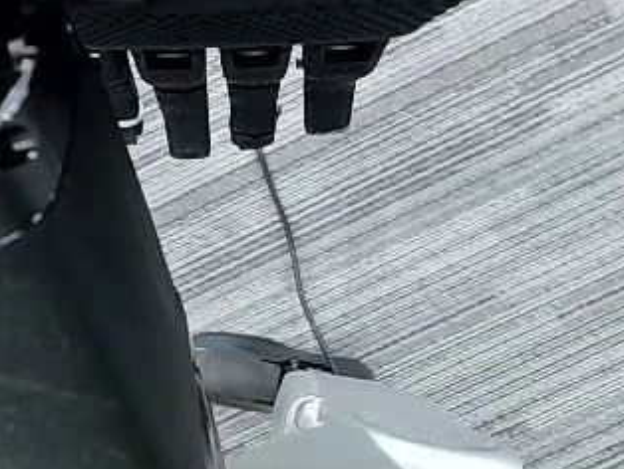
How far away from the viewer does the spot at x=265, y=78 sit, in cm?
approximately 12.3 cm

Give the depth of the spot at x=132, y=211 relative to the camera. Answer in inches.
approximately 2.9 in

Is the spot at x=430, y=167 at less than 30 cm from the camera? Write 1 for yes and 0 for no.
0

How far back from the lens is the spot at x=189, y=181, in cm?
approximately 57.7 cm

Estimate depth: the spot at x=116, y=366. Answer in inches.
approximately 2.9 in

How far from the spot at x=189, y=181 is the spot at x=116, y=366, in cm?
approximately 51.7 cm

